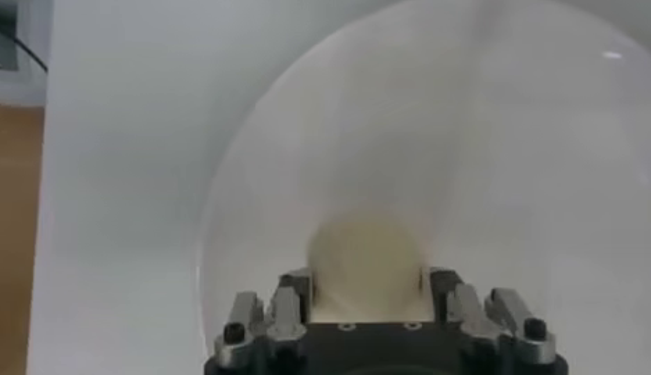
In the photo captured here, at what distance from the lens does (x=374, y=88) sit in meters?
0.249

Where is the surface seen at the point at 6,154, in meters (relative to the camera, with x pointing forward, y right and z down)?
(0.989, -0.666, -0.069)

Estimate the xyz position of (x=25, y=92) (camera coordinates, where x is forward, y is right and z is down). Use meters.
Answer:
(0.828, -0.527, -0.168)

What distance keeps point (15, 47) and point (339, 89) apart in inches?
30.22

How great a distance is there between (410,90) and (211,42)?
0.370ft

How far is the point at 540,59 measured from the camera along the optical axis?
0.809 feet

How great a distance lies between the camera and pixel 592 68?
244mm

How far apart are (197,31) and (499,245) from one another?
0.209 m

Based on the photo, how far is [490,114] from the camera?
255mm

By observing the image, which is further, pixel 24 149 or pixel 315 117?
pixel 24 149

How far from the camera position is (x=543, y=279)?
265mm

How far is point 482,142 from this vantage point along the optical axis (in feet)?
0.844

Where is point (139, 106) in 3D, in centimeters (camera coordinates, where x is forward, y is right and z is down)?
(25.6, -10.2, -4.5)

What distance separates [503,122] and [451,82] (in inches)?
1.50

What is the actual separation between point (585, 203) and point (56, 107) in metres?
0.303

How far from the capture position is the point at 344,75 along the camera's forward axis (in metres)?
0.246

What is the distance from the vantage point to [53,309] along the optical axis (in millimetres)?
263

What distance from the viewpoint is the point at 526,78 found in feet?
0.821

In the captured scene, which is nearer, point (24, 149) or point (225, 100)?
point (225, 100)

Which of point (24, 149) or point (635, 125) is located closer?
point (635, 125)

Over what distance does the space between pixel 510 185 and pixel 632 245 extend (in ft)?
0.272
